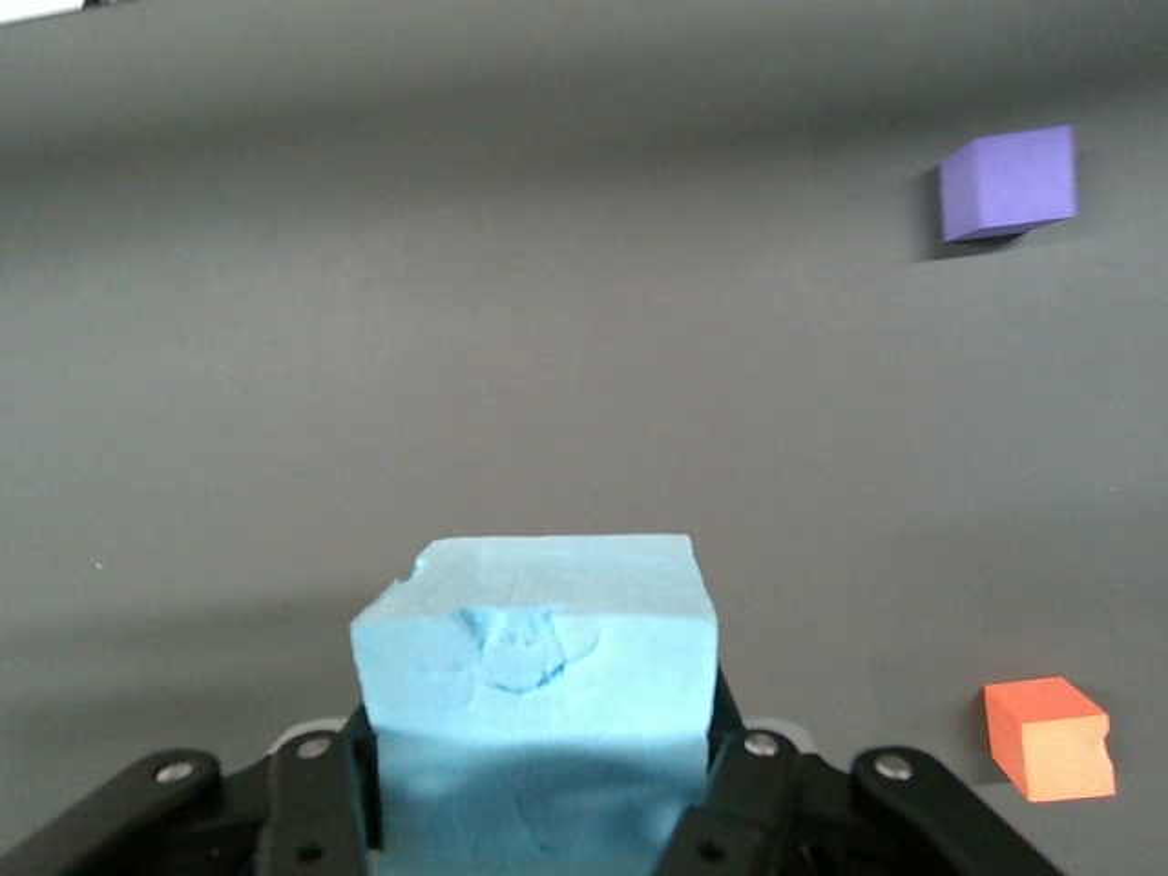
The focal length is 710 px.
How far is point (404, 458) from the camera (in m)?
0.59
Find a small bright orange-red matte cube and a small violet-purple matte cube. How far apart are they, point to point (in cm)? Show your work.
Small bright orange-red matte cube: at (1050, 740), depth ≈ 50.8 cm
Small violet-purple matte cube: at (1008, 183), depth ≈ 46.9 cm
Offset across the image ≈ 39.4 cm
Depth offset = 50.8 - 46.9 = 3.9 cm
Total distance = sqrt(offset across the image^2 + depth offset^2) = sqrt(39.4^2 + 3.9^2) = 39.6 cm
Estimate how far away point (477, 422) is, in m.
0.58
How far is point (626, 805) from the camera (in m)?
0.14
